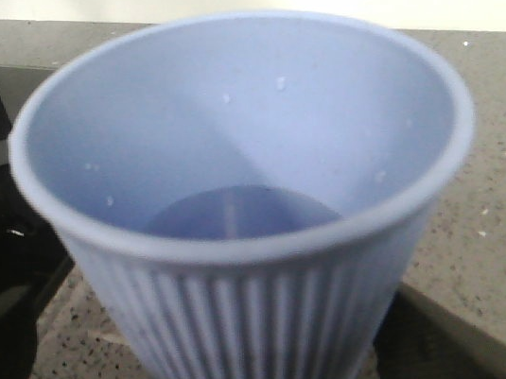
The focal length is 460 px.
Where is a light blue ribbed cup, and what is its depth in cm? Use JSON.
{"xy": [333, 111], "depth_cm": 11.5}
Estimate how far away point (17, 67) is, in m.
0.365
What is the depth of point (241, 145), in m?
0.127
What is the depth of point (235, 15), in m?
0.113
